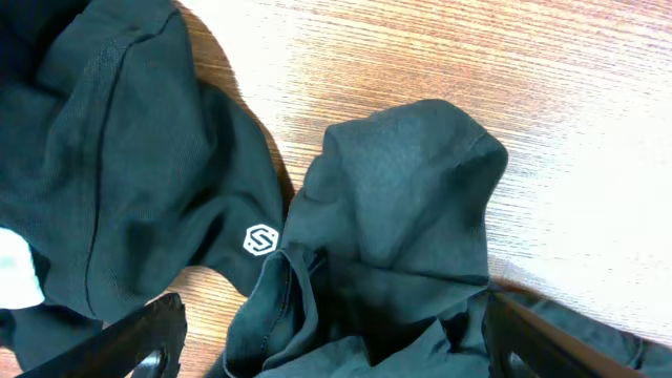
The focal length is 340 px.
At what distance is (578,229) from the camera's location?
210 mm

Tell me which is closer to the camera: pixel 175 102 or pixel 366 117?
pixel 175 102

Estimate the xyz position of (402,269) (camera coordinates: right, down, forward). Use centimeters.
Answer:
(3.7, 4.4, 19.0)

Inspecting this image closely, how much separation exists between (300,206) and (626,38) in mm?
200

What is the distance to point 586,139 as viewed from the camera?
7.75 inches

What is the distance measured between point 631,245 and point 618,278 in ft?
0.077

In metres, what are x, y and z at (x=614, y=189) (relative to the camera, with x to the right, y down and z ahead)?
(0.169, 0.000, 0.205)

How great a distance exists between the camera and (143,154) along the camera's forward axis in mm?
154

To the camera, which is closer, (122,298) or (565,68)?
(122,298)

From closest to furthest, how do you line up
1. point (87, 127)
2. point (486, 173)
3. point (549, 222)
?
point (87, 127)
point (486, 173)
point (549, 222)

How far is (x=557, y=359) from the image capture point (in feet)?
0.211

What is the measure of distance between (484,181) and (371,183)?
0.063m

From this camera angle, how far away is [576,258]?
0.703 feet

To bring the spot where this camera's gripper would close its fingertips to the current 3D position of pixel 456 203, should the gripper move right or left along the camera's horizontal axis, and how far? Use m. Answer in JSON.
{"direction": "right", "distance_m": 0.064}

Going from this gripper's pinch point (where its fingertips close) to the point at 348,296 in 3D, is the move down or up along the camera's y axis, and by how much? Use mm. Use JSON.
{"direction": "down", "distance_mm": 27}

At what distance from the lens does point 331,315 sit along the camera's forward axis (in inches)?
7.74

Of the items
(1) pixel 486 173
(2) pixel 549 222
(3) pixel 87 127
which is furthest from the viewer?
(2) pixel 549 222

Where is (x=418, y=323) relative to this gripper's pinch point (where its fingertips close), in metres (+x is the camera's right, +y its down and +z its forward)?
(0.048, 0.044, 0.101)

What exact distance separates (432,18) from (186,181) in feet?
0.493

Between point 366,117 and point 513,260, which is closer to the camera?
point 366,117

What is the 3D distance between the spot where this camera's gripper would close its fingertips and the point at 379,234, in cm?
8.6

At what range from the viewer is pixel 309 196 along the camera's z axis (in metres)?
0.182

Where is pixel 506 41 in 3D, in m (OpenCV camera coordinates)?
(0.092, -0.081, 0.183)

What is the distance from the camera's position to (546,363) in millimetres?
68

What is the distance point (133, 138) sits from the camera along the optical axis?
152 millimetres

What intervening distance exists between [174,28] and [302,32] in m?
0.062

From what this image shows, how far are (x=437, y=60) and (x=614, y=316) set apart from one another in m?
0.207
